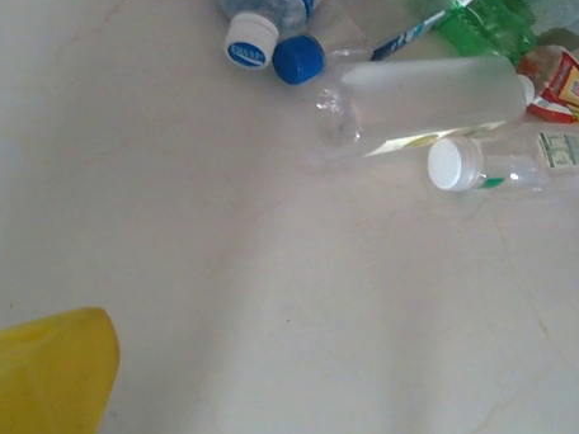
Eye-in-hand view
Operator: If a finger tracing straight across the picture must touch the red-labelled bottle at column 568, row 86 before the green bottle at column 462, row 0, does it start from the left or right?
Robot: Right
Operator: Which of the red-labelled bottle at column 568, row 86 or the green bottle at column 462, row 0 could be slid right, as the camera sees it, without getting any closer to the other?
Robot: The red-labelled bottle
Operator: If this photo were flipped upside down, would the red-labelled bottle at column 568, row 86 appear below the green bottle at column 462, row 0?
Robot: No
